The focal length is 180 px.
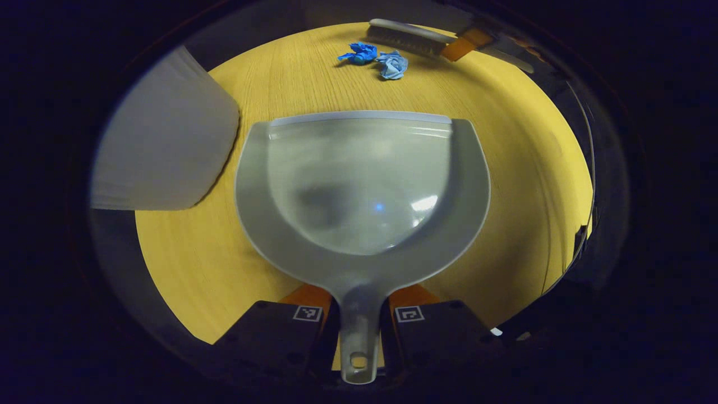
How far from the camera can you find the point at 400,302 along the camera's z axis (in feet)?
0.283

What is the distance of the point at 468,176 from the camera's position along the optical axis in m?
0.134

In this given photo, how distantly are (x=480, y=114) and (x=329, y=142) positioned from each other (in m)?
0.194

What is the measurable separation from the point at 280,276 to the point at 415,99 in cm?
25.6

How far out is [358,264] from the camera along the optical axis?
130mm

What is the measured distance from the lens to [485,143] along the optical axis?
157mm

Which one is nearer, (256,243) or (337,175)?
(256,243)

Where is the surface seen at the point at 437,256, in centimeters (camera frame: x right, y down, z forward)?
(5.8, 4.2, 11.7)

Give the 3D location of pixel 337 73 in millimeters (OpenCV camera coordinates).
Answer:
(-27, -190, 166)

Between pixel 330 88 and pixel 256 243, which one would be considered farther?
pixel 330 88

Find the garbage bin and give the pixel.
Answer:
(162,140)

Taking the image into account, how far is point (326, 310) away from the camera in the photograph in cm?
7.9

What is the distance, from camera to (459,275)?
146 millimetres

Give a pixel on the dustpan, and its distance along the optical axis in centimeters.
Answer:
(359, 186), 14.7 centimeters

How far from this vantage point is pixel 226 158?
0.152 meters

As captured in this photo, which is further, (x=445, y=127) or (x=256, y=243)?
(x=445, y=127)

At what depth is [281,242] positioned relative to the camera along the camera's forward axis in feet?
0.412

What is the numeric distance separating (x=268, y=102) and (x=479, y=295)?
1.179 feet

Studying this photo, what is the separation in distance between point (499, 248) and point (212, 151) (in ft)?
1.048
